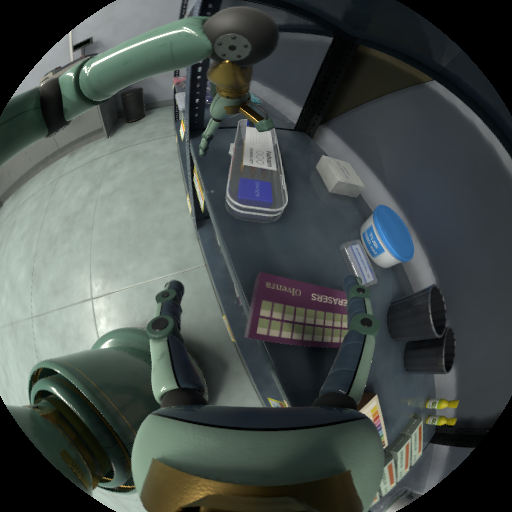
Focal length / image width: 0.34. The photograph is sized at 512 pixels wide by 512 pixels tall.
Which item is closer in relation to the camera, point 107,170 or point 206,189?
point 206,189

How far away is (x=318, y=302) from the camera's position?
0.211m

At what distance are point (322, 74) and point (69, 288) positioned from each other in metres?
1.332

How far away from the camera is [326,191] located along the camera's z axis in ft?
1.146

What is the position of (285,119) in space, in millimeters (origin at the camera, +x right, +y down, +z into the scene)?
(108, -498, 501)

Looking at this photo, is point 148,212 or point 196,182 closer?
point 196,182

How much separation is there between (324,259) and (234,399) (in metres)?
0.656

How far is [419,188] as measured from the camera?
25.7 cm

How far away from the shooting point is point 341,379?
0.112ft

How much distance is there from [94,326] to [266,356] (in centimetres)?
81.3

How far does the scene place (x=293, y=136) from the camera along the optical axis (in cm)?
44.0

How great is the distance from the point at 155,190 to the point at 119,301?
63.5cm

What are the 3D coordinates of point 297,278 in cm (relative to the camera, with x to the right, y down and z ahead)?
(6.0, 3.2, 24.6)

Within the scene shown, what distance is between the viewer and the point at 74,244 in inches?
23.83

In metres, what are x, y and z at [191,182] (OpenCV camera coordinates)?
(-0.194, -0.221, 0.473)

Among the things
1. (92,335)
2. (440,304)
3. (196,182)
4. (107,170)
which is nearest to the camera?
(440,304)

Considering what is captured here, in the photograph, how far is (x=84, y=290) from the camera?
54.6 centimetres

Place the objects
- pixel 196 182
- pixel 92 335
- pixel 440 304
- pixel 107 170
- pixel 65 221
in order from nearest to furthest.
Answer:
pixel 440 304, pixel 196 182, pixel 92 335, pixel 65 221, pixel 107 170

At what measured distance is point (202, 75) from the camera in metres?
0.222

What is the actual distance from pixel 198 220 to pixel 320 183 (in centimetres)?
53.8

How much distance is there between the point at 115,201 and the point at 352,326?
1.171 m

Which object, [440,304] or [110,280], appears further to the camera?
[110,280]

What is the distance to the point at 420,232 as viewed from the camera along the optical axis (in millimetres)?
286
